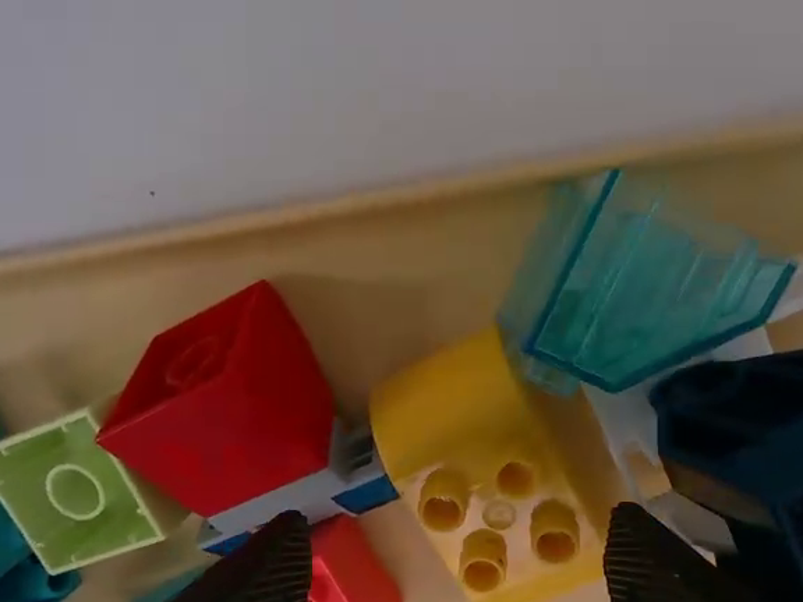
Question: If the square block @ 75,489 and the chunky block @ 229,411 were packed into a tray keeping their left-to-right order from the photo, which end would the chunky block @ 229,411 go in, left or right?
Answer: Right.

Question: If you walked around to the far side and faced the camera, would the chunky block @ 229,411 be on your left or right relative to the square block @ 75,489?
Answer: Left.

